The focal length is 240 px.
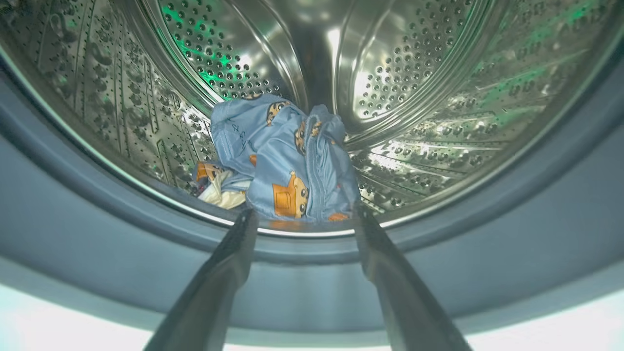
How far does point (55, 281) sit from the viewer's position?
112mm

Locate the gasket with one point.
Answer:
(97, 234)

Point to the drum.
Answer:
(414, 73)

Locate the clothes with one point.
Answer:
(287,156)
